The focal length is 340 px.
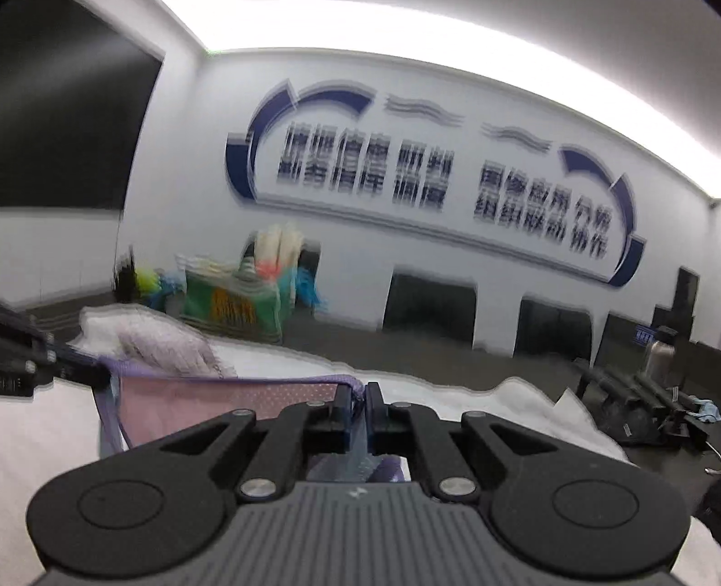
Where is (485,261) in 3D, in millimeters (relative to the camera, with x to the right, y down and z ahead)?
(949, -243, 2452)

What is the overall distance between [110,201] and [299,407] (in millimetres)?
2918

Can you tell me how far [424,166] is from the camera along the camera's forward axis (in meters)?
2.44

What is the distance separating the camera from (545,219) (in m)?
2.36

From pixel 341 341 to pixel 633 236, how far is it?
9.459ft

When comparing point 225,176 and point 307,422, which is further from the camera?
point 225,176

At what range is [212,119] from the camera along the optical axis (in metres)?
2.57

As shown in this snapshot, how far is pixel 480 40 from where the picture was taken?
2033mm

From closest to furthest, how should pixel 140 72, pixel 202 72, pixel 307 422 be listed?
1. pixel 307 422
2. pixel 140 72
3. pixel 202 72

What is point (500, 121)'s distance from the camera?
232.2 cm

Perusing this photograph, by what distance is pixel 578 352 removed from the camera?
4.355 ft

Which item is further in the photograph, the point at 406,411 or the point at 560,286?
the point at 560,286

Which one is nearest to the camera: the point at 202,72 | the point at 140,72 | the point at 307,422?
the point at 307,422

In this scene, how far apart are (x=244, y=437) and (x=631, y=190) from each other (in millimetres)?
3395

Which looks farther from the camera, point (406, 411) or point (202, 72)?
point (202, 72)

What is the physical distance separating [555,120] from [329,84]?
191.6 centimetres

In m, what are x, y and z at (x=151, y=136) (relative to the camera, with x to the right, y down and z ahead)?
(-1.872, -1.427, 2.402)

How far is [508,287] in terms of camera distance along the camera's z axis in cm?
244.9

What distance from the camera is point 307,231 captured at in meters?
2.57

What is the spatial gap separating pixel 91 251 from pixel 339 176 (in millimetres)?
2066

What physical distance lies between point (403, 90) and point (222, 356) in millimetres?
2560

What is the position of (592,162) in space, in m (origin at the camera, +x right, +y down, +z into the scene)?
(1.974, -1.133, 2.254)

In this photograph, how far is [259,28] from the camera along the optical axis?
2.19m
